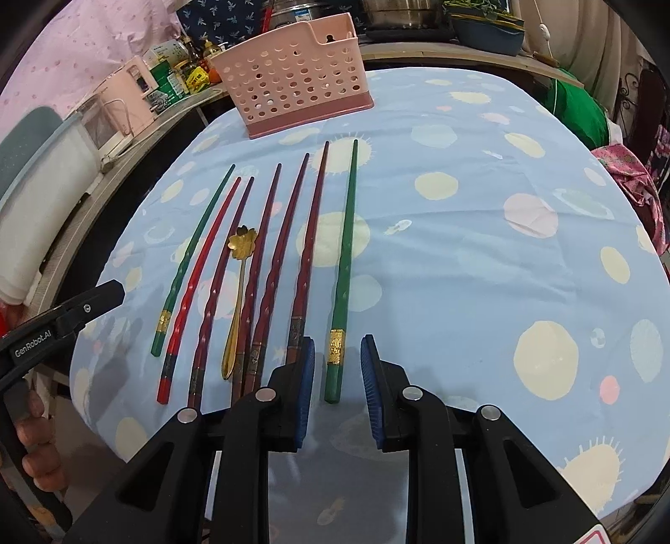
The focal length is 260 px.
The range from the camera to the spot at (x=156, y=113) is 543 mm.
Relative to the camera, the spot at (x=376, y=235) sits at a depth of 173 mm.
The depth of the spot at (x=207, y=92) is 504 mm.
